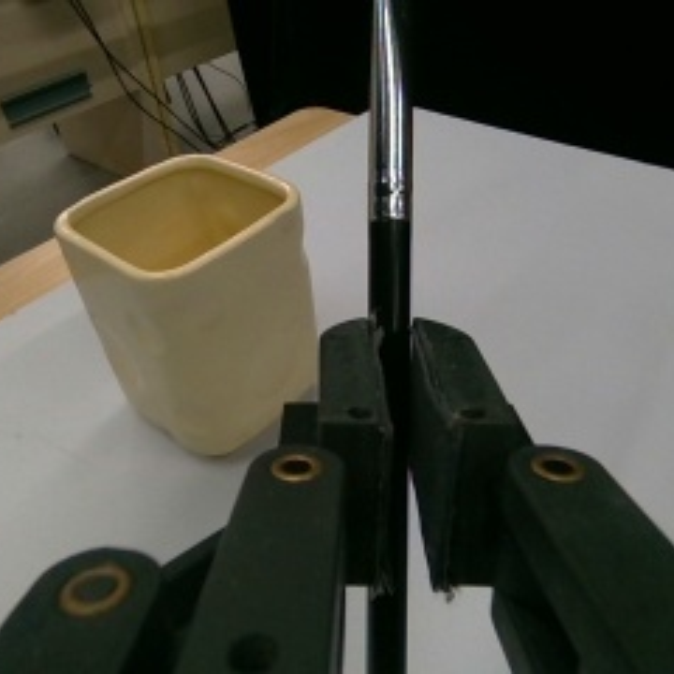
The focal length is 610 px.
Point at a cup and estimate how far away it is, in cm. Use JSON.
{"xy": [192, 301], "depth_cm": 22.1}
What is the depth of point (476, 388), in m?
0.079
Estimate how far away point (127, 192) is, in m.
0.269
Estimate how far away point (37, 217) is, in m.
1.698
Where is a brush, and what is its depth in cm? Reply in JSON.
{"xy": [388, 139], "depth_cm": 8.8}
